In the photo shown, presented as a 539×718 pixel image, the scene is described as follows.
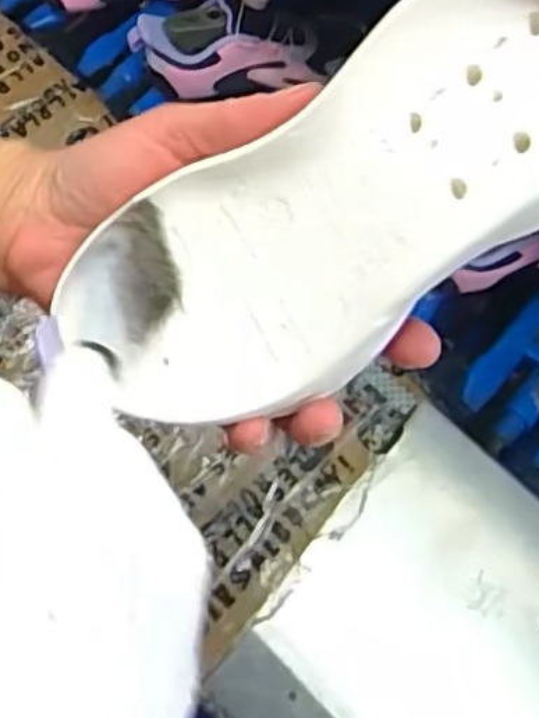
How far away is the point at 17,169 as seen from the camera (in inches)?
11.66

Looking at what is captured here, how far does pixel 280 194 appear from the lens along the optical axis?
26.2 centimetres

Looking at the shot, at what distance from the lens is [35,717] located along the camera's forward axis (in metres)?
0.190

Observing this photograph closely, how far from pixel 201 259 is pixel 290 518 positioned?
32.7 centimetres

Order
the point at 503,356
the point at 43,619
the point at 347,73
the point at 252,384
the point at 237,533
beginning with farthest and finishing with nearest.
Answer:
the point at 503,356 > the point at 237,533 > the point at 252,384 > the point at 347,73 > the point at 43,619

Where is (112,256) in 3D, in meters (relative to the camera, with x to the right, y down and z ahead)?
(-0.050, -0.032, 0.260)

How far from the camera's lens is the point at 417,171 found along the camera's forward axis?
0.239m

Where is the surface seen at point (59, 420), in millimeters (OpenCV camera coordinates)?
(-56, 16, 222)

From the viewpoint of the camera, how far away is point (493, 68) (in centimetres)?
22.5

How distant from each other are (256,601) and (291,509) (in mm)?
60

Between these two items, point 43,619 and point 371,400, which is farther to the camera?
point 371,400

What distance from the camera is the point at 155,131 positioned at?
27.6cm

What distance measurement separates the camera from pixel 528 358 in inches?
25.68

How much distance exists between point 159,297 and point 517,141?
0.123m

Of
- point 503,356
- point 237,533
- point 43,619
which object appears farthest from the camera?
point 503,356

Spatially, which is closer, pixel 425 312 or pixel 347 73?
pixel 347 73

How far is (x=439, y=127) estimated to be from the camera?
23.4 centimetres

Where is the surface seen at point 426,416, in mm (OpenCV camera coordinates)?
(108, 37, 604)

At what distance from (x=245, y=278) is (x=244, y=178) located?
3.3cm

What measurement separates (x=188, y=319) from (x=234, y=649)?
0.337 m

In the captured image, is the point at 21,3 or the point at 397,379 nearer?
the point at 397,379

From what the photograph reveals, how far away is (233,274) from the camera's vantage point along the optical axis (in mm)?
274

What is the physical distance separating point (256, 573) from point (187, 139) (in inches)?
14.24
